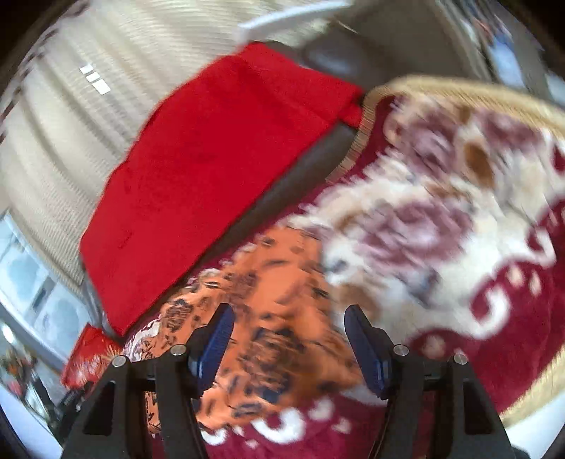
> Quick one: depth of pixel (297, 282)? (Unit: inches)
9.5in.
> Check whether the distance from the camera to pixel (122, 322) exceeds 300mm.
Yes.
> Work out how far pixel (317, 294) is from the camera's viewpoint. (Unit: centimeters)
22.4cm.
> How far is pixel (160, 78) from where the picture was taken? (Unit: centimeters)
56.7cm.
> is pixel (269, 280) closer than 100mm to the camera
No.
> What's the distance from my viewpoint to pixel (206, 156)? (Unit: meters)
0.489m.
